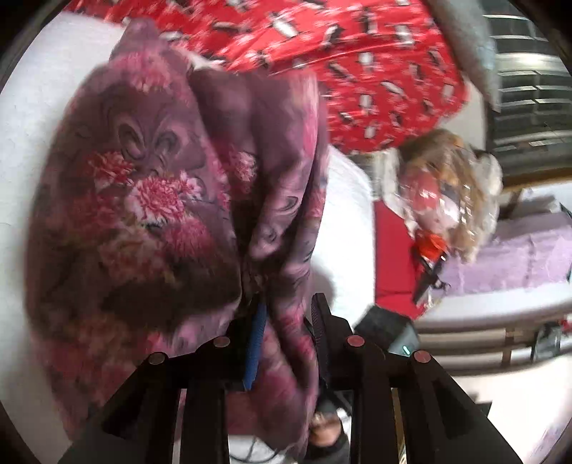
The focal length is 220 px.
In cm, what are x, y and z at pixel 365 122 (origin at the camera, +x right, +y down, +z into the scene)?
(18.1, -27.2, 43.7)

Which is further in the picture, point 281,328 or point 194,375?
point 281,328

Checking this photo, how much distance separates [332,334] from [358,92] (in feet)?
1.455

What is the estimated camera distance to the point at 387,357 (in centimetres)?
7.0

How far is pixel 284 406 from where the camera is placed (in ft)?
0.309

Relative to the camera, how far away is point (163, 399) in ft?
0.155

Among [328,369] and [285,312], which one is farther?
[285,312]

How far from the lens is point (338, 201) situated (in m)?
0.392

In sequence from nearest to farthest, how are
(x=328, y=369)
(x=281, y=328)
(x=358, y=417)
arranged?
1. (x=358, y=417)
2. (x=328, y=369)
3. (x=281, y=328)

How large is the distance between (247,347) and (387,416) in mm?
55

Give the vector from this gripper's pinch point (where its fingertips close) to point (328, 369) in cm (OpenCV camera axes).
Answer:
(1.5, 1.1, -6.2)

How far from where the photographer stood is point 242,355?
71 millimetres

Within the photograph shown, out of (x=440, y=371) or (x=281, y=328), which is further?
(x=281, y=328)

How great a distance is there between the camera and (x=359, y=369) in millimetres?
64

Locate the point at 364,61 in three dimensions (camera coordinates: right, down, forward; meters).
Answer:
(0.137, -0.316, 0.276)

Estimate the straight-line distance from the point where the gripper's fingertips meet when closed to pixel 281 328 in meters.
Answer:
0.019

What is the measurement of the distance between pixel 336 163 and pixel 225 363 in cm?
42.7

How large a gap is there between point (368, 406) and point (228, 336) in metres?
0.058

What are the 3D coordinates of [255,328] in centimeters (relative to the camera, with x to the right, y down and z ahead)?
(-1.3, 3.7, 8.8)

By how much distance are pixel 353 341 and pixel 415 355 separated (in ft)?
0.084

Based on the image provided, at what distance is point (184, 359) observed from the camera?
0.220 feet

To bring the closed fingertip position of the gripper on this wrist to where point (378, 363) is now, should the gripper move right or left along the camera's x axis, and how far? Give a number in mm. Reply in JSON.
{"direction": "right", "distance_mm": 32}

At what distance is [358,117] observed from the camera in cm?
42.1

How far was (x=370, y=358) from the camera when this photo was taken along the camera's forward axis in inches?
2.58

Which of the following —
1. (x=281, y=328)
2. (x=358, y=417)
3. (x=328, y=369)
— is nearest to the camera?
(x=358, y=417)
